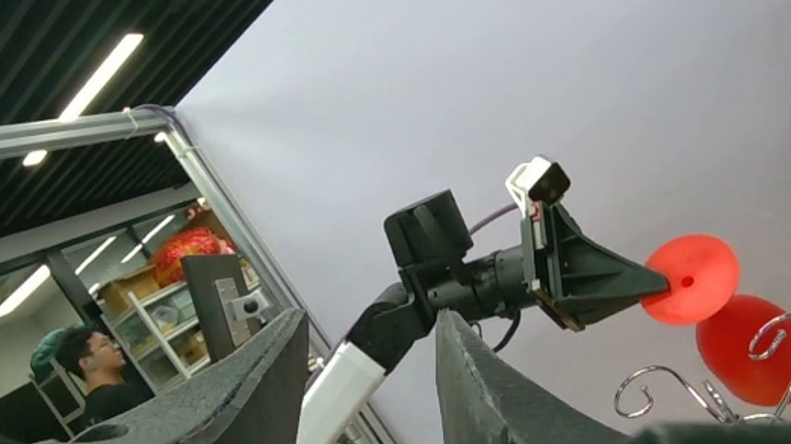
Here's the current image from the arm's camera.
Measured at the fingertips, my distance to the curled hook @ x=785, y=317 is 42 cm.
